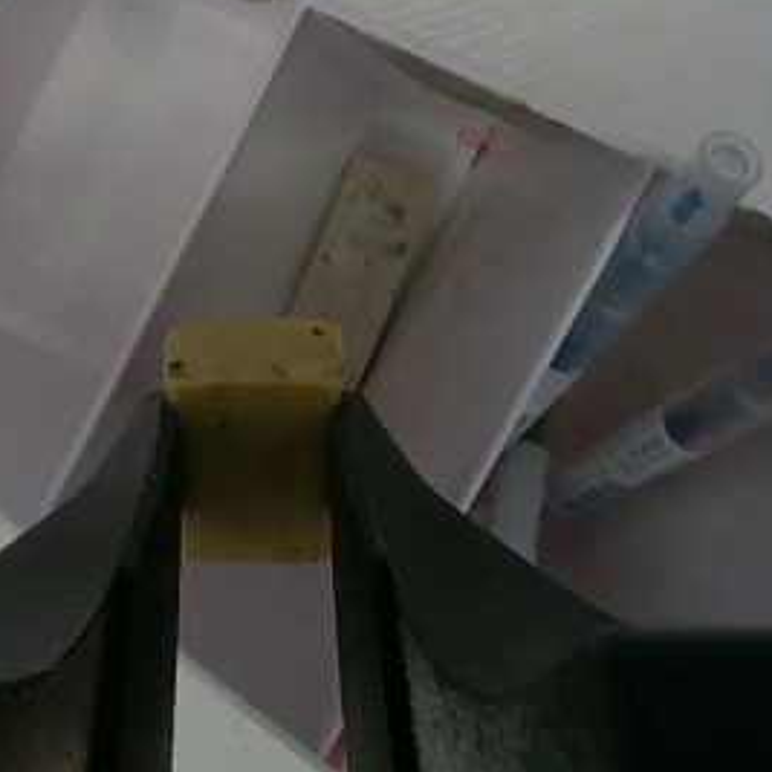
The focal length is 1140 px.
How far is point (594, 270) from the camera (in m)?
0.150
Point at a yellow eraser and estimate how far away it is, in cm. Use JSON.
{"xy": [255, 374], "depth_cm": 14.0}
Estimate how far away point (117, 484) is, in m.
0.114
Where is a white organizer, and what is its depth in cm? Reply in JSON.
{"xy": [82, 131], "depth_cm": 25.7}
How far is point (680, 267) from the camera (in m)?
0.150
